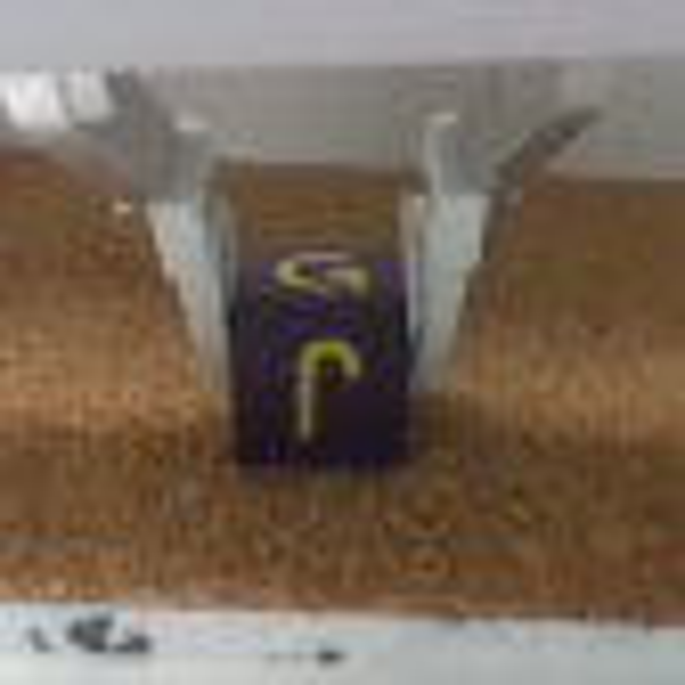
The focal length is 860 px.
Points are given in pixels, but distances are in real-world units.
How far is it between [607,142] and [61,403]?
0.321 m

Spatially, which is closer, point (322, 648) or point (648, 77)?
point (322, 648)

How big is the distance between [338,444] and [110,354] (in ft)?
0.204

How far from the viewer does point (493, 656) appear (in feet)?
0.432

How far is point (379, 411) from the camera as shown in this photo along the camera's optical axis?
172 millimetres

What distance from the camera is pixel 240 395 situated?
16.9 centimetres

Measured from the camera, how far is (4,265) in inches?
9.92

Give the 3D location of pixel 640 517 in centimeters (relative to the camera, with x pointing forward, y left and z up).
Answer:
(15.3, -5.1, -3.1)

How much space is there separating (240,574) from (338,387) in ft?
0.148

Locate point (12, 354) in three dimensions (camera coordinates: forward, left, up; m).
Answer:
(0.200, 0.078, -0.003)

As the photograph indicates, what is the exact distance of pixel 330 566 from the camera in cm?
14.0

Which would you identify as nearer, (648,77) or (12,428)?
(12,428)

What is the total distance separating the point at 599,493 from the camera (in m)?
0.160

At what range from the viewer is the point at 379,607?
133 millimetres

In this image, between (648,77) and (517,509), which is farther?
(648,77)

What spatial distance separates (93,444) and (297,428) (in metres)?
0.040

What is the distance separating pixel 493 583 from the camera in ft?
0.453

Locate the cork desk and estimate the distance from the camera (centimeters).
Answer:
[346,550], 14.3 centimeters
